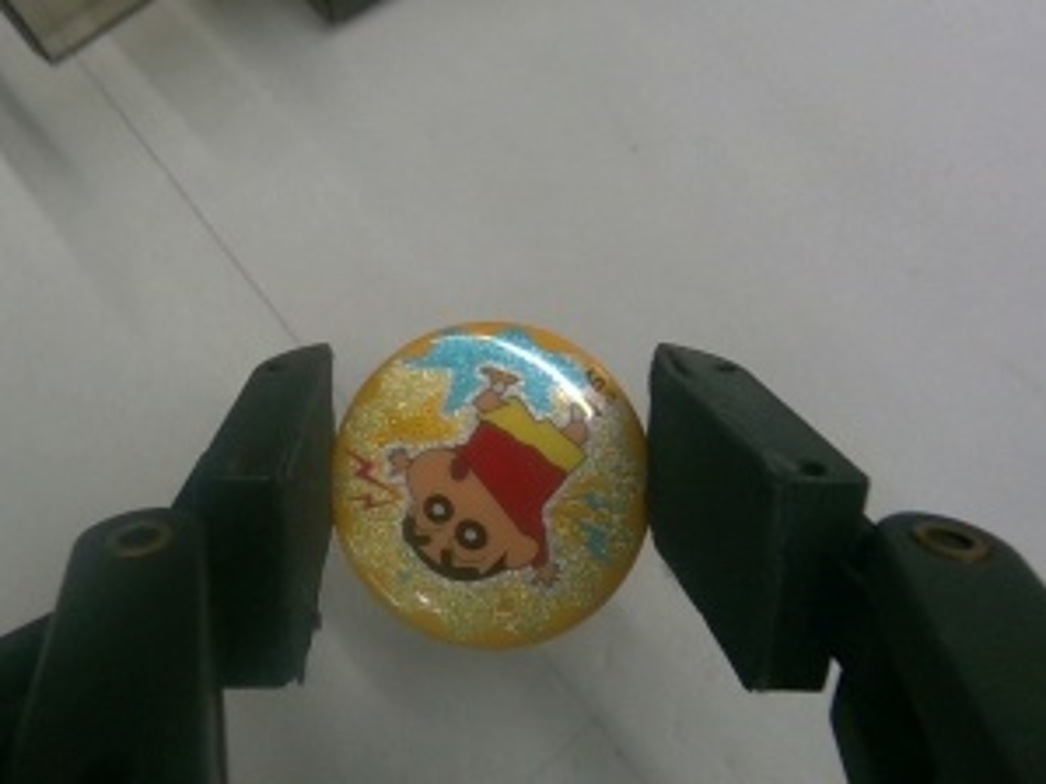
The camera depth at the round glittery yellow badge is 8 cm.
A gripper closing on the round glittery yellow badge needs an opening of about 4 cm.
